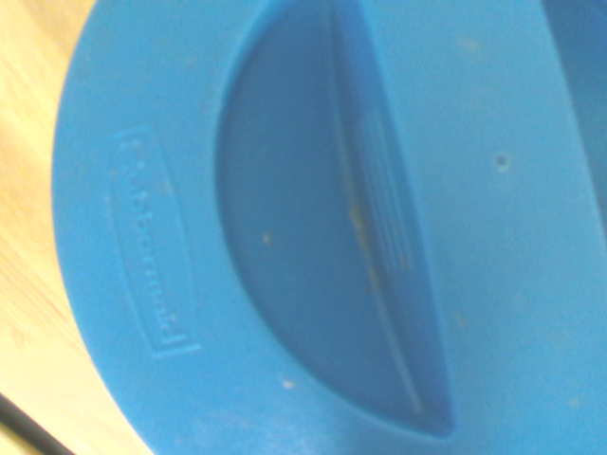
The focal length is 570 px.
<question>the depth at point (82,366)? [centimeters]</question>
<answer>45.6 cm.</answer>
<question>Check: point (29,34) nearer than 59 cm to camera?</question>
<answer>Yep.</answer>
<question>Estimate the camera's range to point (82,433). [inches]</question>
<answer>18.9 in.</answer>
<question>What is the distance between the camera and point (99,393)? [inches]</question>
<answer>18.4 in.</answer>
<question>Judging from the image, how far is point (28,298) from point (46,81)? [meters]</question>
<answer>0.162 m.</answer>
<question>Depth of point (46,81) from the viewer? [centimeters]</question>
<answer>36.1 cm.</answer>
